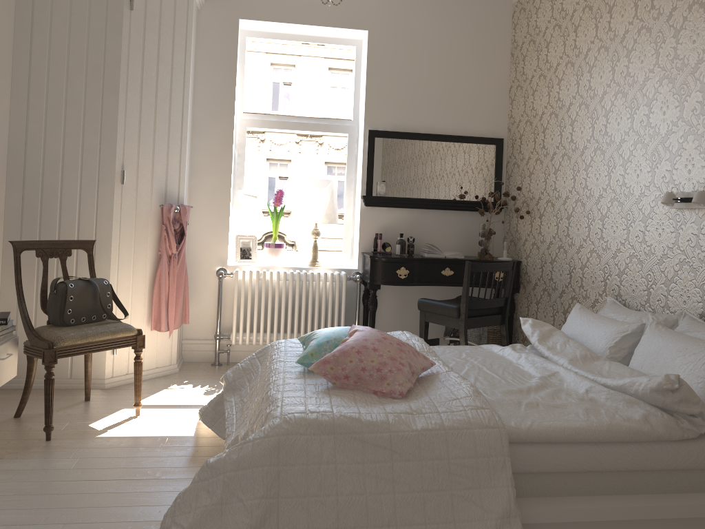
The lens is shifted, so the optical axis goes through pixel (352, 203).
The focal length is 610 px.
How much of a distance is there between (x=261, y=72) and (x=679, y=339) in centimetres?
345

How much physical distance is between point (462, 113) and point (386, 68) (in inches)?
26.5

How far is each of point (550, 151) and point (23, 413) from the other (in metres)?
3.43

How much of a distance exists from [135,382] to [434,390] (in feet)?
5.98

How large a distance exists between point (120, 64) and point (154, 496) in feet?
8.04

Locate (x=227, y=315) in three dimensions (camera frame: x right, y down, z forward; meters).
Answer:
(-0.90, 0.80, 4.37)

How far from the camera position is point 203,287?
171 inches

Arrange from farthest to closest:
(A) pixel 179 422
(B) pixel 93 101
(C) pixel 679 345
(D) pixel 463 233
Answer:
(D) pixel 463 233, (B) pixel 93 101, (A) pixel 179 422, (C) pixel 679 345

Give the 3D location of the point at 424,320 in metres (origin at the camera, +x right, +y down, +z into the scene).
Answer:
(0.45, 0.74, 3.83)

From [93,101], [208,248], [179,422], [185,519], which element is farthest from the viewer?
[208,248]

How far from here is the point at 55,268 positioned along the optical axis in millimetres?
3594

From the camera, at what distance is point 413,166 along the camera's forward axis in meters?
4.58

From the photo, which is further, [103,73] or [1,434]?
[103,73]

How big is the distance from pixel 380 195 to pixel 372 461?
2879 millimetres

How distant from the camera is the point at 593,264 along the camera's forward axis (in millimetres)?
3403

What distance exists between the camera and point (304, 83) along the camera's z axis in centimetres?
476

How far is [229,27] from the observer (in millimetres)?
4391

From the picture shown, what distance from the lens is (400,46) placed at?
458cm

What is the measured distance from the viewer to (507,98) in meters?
4.70

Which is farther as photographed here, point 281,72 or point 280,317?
point 281,72

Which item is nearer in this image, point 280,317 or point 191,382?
point 191,382

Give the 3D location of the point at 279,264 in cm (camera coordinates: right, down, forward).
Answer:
(-54, 46, 450)

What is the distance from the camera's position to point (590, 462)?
1885 millimetres
